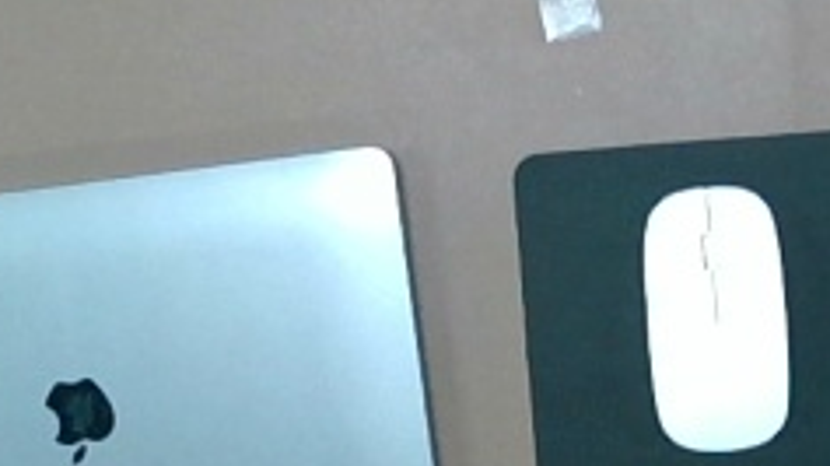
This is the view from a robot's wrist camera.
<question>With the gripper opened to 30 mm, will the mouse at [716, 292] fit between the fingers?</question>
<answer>No</answer>
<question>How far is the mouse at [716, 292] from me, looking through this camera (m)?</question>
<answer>Approx. 0.585 m</answer>
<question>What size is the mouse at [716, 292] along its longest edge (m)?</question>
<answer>Approx. 0.115 m</answer>
